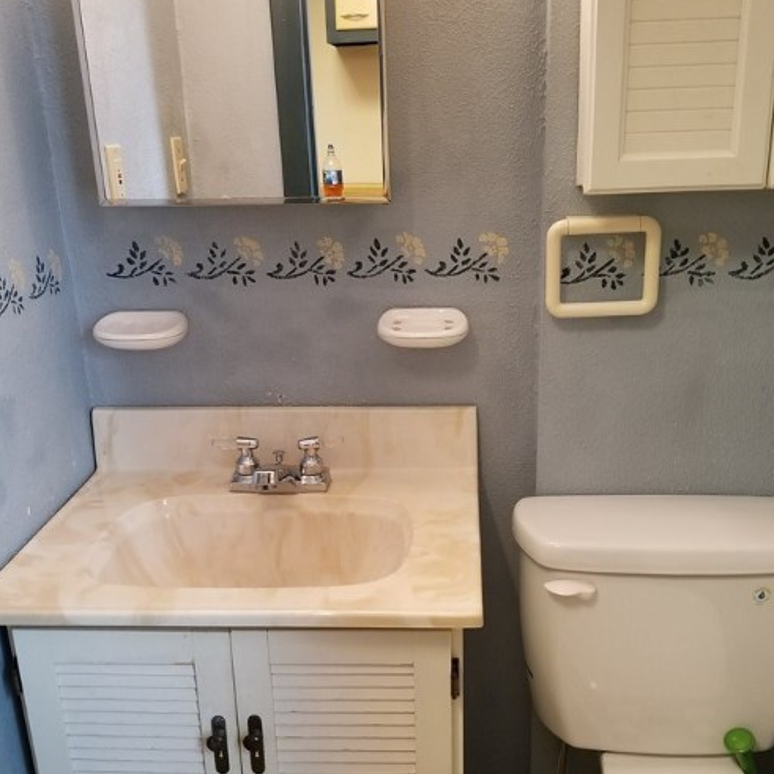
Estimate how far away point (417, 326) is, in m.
1.376
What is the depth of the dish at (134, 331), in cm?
142.5
